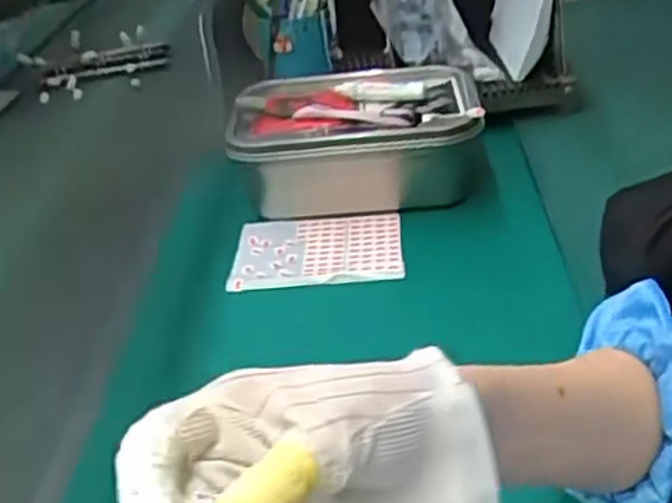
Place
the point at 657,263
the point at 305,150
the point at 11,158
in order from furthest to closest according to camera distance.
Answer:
1. the point at 11,158
2. the point at 305,150
3. the point at 657,263

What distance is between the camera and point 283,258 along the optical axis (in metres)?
0.72

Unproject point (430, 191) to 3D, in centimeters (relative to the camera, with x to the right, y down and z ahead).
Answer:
(9.2, -5.8, 76.5)

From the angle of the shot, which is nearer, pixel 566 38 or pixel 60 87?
pixel 566 38

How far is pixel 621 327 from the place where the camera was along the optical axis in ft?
1.37

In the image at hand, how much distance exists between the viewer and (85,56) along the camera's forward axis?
1239mm

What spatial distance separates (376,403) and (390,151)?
0.49m

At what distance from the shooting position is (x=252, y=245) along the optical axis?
752mm

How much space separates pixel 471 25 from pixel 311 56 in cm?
28.4

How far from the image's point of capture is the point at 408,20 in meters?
0.98

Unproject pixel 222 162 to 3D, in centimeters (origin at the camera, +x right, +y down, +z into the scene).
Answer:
(-10.8, -8.5, 75.6)

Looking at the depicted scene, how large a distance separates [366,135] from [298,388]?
497 millimetres

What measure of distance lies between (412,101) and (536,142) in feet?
0.65

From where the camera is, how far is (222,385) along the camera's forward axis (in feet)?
0.91

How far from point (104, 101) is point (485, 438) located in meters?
0.98

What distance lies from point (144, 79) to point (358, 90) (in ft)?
1.61

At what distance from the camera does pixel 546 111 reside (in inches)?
35.79

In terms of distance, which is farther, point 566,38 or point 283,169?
point 566,38

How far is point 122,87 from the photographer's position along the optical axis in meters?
1.16

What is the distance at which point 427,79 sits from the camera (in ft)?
2.68

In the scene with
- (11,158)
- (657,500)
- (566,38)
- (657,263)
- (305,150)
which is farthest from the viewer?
(11,158)

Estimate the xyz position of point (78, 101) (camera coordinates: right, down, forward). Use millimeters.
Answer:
(-364, -211, 1126)

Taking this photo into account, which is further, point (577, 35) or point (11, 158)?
point (11, 158)
